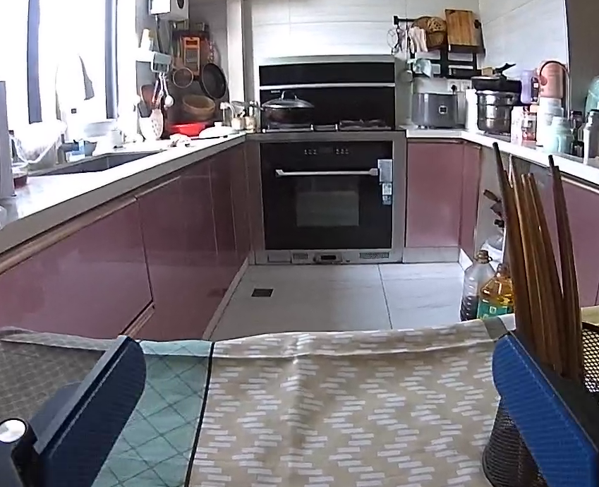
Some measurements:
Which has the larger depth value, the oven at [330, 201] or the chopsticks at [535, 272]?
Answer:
oven
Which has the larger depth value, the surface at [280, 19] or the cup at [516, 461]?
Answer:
surface at [280, 19]
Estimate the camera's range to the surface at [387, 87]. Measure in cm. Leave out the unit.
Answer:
262.4
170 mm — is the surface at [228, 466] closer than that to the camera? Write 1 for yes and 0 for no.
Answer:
0
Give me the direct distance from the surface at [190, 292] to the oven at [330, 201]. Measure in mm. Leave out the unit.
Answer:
1170
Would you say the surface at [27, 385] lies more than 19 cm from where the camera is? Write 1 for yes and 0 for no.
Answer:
1
